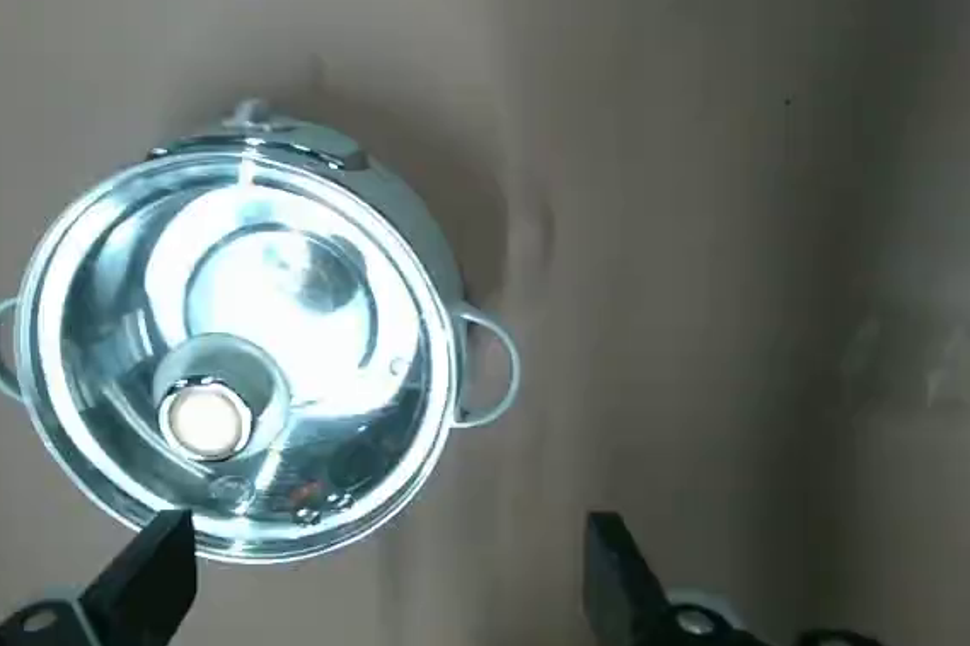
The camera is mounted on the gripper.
- In end-effector terms, how much left/right and up/down until the tool tip points at the lid, in m? Round it.
- 0.09 metres to the left and 0.00 metres up, roughly.
- Along the direction of approach, how far does the lid lie ahead of the tips, in m? Round it.
- Approximately 0.17 metres.
